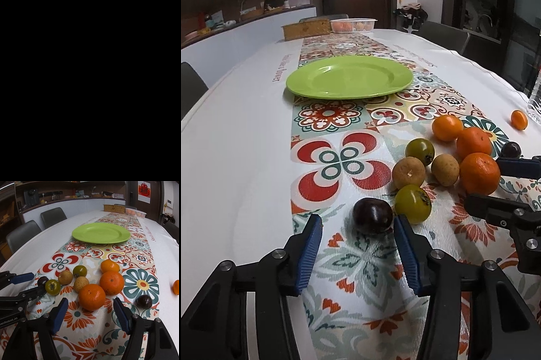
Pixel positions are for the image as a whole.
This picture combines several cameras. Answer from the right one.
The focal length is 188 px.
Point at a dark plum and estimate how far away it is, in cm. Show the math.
Pixel: (373, 216)
Edge pixels: (372, 197), (372, 234)
Size in pixels = 234 - 197 = 37 px
True size: about 2.5 cm
Distance = focal length * true size / size in pixels = 188 * 2.5 / 37 = 12.7 cm
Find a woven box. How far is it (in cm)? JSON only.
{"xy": [307, 29], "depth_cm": 75.2}
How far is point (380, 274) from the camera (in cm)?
11.0
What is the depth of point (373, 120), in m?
0.219
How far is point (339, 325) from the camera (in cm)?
8.7
